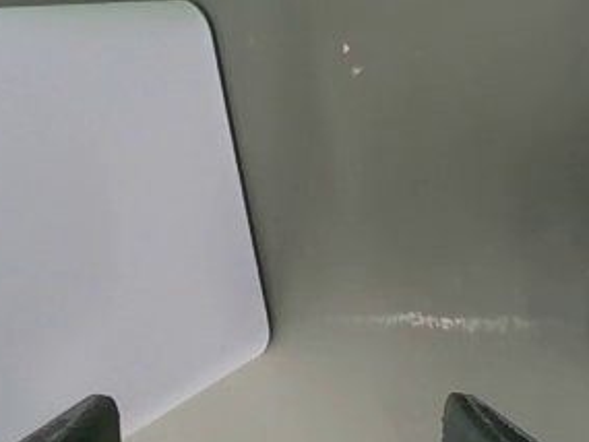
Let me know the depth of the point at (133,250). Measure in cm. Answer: About 17.1 cm from the camera.
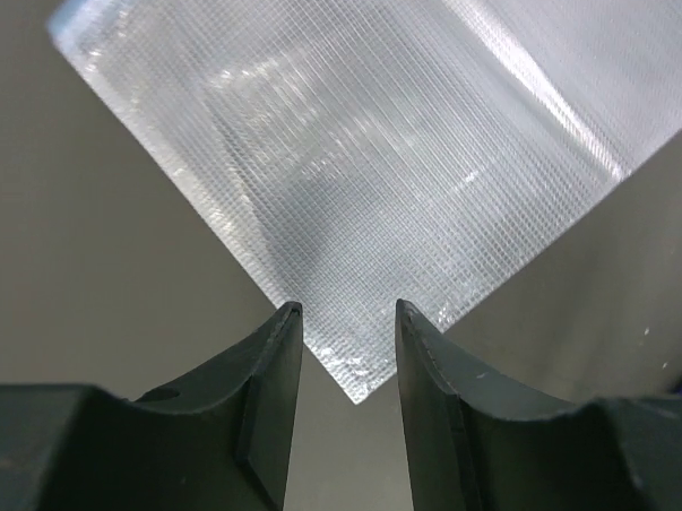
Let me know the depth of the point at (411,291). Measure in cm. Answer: About 22.7 cm from the camera.
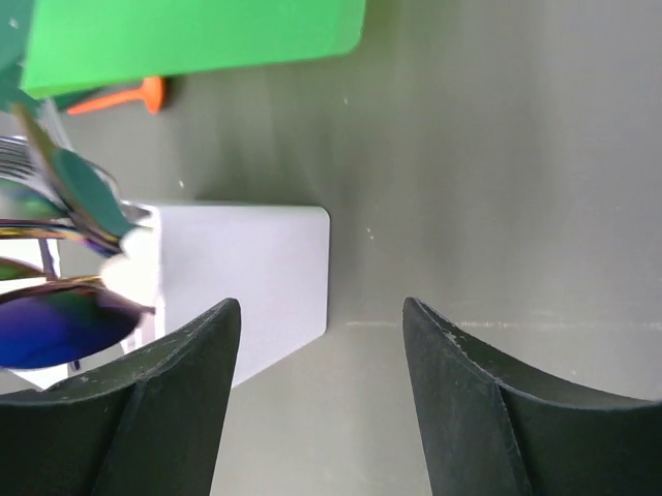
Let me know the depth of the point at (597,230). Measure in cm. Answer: About 19.6 cm from the camera.
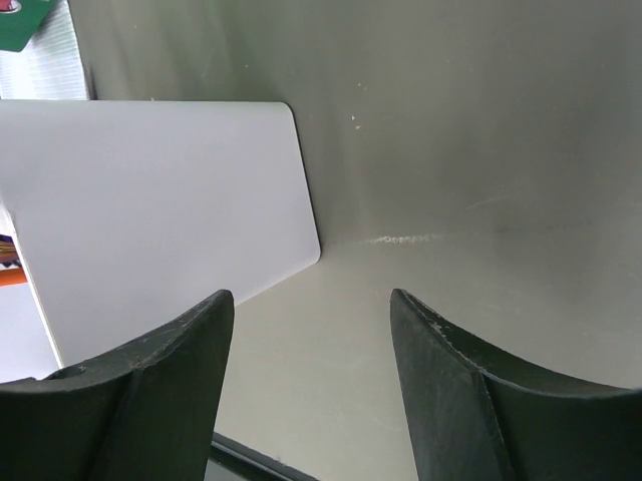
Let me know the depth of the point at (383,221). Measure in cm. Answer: About 19.3 cm from the camera.
